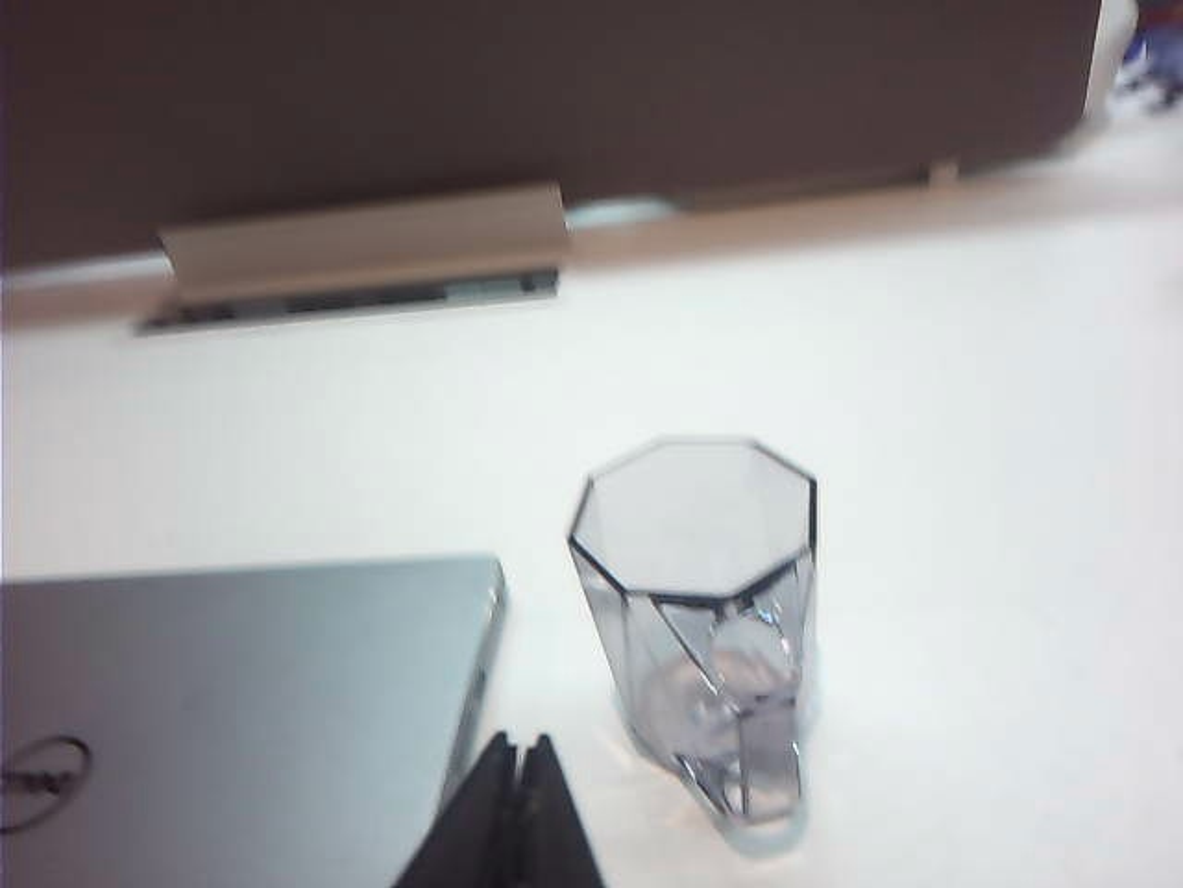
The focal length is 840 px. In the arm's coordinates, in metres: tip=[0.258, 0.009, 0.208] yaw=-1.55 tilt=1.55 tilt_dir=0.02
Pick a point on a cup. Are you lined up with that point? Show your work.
Cup: pixel (707, 620)
Spot straight below the gripper: below the picture
Offset right in the picture ≈ 0.024 m
Offset up in the picture ≈ 0.111 m
Picture right, in the arm's axes = (cos(yaw), sin(yaw)) = (cos(-1.55), sin(-1.55)) = (0.021, -1.000)
Picture up, in the arm's axes = (-sin(yaw), cos(yaw)) = (1.000, 0.021)
Move = offset right * picture right + offset up * picture up = 0.024 * (0.021, -1.000) + 0.111 * (1.000, 0.021) = (0.112, -0.022) m
Target = tip + move = (0.258, 0.009) + (0.112, -0.022) = (0.370, -0.013) m
Length of the move = sqrt(0.112^2 + (-0.022)^2) = 0.114 m
Lined up (within 0.02 m)? 0.114 >= 0.02, so no
